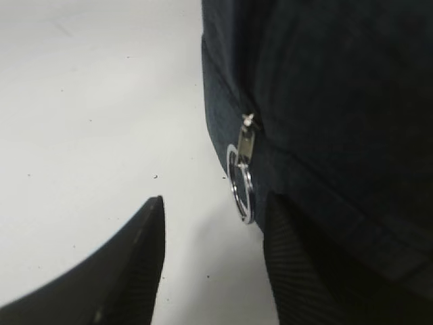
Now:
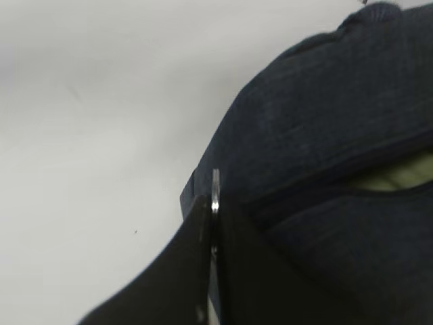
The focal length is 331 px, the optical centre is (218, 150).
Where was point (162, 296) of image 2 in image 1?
on the gripper
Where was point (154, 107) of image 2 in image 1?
[161, 32]
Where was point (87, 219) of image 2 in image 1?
[85, 173]
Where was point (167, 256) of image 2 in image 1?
on the gripper
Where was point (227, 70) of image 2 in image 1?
out of view
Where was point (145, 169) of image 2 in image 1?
[157, 104]
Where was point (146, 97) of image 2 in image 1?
[149, 23]
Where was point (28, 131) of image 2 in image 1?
[4, 78]
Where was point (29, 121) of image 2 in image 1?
[6, 67]
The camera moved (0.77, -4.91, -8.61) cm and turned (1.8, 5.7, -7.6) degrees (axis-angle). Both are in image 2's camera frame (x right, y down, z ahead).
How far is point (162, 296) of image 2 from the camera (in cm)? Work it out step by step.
Same point in image 1: it moves with the camera, so can't triangulate
Estimated depth ≈ 6.4 cm
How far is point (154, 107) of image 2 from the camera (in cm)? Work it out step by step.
Same point in image 1: (161, 32)
Lens distortion: small
Without the rotation = (161, 32) rotated by (-1.8, -5.7, 7.6) degrees = (143, 33)
Disparity in y = 33 - 107 = -74 px
Pixels from centre = 33 - 150 = -117 px
Depth = (focal length · move down - pixels from centre · move ahead) / disparity = (331 · (-4.91) - (-117) · (-8.61)) / (-74) = (-1625.21 - 1007.37) / (-74) = -2632.58 / (-74) = 35.6 cm
